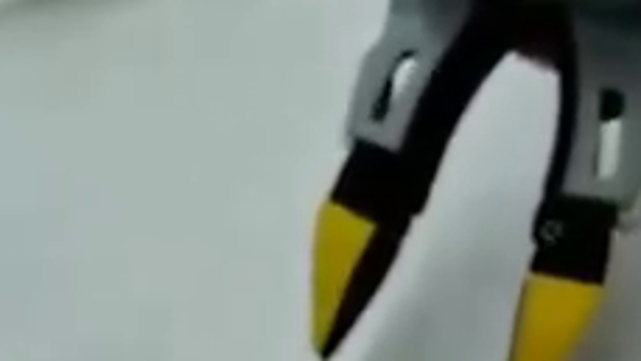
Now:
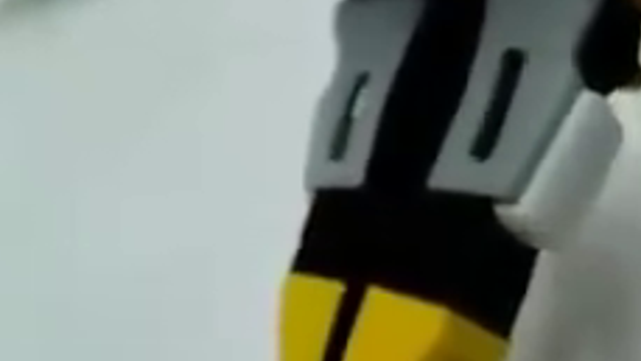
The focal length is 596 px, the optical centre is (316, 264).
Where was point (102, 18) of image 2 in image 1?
[141, 17]
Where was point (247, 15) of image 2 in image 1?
[285, 26]
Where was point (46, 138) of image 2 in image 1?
[103, 131]
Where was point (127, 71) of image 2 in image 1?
[175, 72]
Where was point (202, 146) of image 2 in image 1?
[257, 149]
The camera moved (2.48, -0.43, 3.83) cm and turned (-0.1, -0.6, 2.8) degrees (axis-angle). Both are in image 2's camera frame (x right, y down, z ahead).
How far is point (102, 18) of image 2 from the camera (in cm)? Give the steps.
Match in image 1: (141, 17)
Lens distortion: too large to triangulate
Depth by eye ≈ 53.3 cm
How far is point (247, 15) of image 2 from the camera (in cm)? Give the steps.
Match in image 1: (285, 26)
Lens distortion: too large to triangulate
Depth by eye ≈ 46.0 cm
